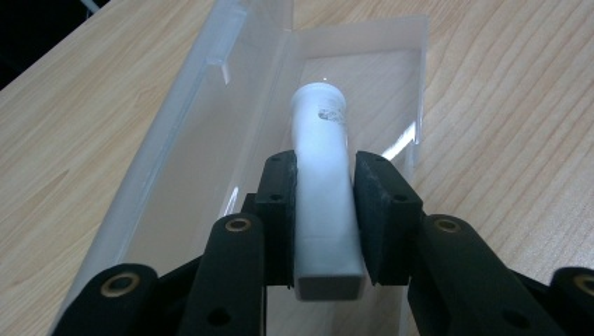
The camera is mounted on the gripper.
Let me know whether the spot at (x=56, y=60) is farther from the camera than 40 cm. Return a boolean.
False
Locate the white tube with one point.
(x=321, y=182)
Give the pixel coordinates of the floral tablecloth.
No floral tablecloth visible.
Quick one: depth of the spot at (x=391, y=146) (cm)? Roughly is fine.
Around 14 cm.
